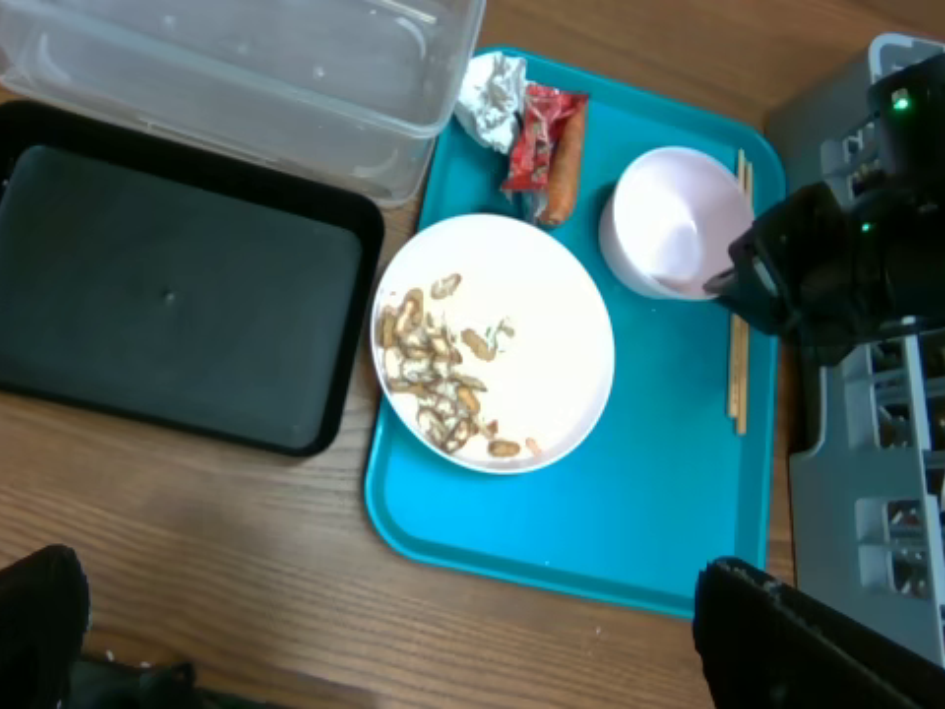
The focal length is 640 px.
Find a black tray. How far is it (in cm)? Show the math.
Position in the image: (144, 276)
Edge pixels: (107, 411), (173, 145)
Apparent size = √((173 − 107)² + (411 − 145)²) = 274 px
Physical size ≈ 18.9 cm
Distance from the camera = focal length × physical size / apparent size = 640 × 18.9 / 274 = 44.1 cm
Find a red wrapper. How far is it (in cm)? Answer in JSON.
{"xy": [552, 105], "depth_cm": 50.2}
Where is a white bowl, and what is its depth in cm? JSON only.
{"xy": [678, 213], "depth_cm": 52.3}
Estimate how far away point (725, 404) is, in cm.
50.5
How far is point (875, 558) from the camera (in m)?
0.42
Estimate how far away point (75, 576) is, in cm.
9.4
